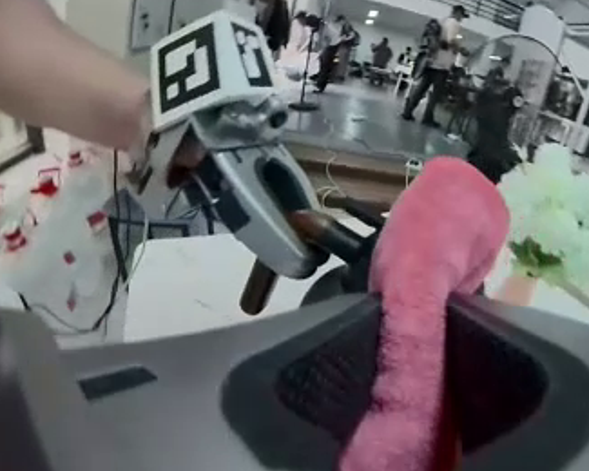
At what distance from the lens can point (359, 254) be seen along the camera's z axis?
0.19m

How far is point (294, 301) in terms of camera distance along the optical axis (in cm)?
42.9

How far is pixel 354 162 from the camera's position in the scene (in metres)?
2.19

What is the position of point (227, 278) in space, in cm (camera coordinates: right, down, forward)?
(-10.2, 6.5, 45.4)

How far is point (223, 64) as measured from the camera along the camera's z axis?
161 millimetres

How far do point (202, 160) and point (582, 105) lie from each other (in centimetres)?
253.8

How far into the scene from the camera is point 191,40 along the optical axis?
16.7 cm

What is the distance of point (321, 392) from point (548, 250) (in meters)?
0.23

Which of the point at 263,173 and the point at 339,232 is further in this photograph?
the point at 263,173

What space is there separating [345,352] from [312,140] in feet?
8.33

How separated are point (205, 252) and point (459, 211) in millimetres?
452

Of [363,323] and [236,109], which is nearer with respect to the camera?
[363,323]

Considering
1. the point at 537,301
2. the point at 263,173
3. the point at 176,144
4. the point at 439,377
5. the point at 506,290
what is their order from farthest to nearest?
the point at 537,301
the point at 506,290
the point at 263,173
the point at 176,144
the point at 439,377

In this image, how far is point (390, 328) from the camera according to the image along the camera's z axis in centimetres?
9.2

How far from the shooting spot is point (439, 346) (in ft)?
0.29

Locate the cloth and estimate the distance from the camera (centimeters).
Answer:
[415,366], 8.8 centimeters

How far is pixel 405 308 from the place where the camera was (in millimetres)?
90

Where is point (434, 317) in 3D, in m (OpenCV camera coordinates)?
(0.045, 0.031, 0.087)
